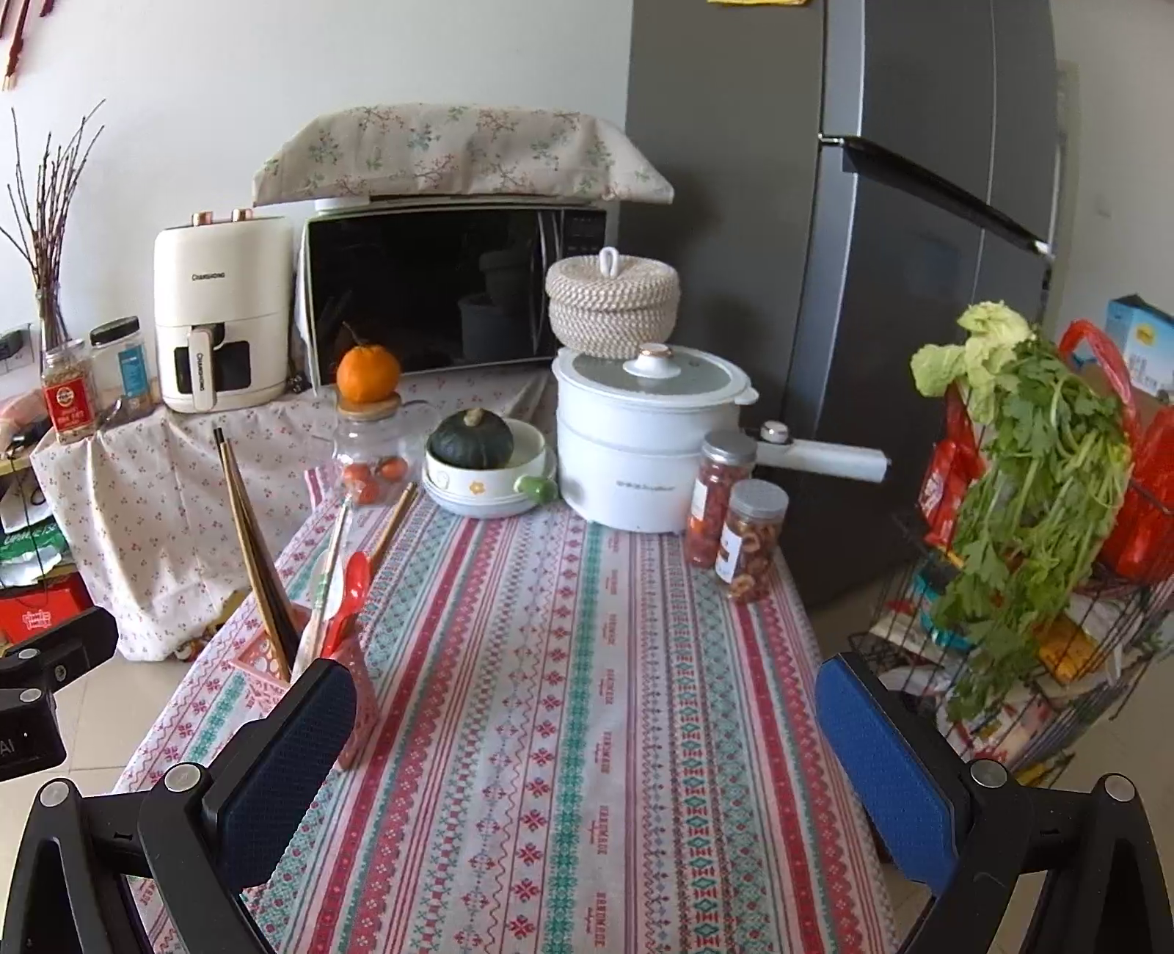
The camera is 36.5 centimetres above the table.
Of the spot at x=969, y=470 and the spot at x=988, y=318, the spot at x=969, y=470 is lower.
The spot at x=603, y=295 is 27.1 centimetres above the table.
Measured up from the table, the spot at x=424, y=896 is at 0.0 centimetres.
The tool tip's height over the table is 27.0 centimetres.
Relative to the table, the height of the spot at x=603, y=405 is 16.6 centimetres.
